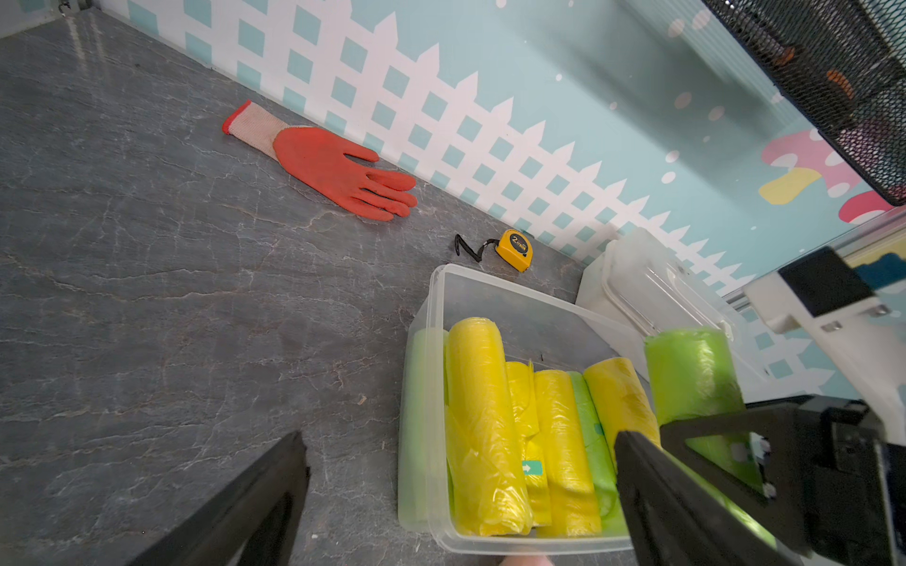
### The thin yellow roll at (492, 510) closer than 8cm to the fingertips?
no

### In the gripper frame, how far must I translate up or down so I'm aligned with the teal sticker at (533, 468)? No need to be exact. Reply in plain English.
In the gripper frame, the vertical correction needed to align with the teal sticker at (533, 468) is 17cm down.

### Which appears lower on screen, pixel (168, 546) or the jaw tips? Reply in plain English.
In the picture, pixel (168, 546) appears lower than the jaw tips.

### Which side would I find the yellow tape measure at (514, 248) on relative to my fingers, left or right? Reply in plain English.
To center on the yellow tape measure at (514, 248), the arm must translate right.

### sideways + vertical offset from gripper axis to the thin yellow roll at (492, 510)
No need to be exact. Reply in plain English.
Aligning the claw with the thin yellow roll at (492, 510) in the end effector's frame takes 2cm right and 12cm down.

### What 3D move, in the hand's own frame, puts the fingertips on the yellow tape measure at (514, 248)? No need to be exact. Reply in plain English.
Using the gripper's own axes, the move from the fingertips to the yellow tape measure at (514, 248) is 9cm right, 10cm down and 39cm forward.

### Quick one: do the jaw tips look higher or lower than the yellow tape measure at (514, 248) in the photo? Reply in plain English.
In the photo, the jaw tips appear lower than the yellow tape measure at (514, 248).

